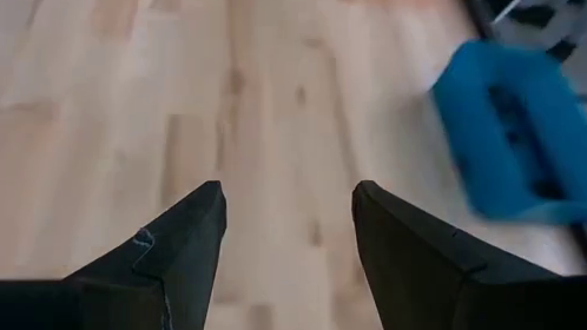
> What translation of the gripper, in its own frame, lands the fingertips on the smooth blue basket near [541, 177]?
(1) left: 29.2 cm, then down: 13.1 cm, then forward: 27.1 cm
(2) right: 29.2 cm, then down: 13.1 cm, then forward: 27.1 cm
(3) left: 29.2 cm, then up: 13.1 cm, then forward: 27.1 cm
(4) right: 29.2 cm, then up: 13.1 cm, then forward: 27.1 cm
(2)
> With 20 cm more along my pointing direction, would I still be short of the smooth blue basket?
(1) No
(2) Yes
(2)
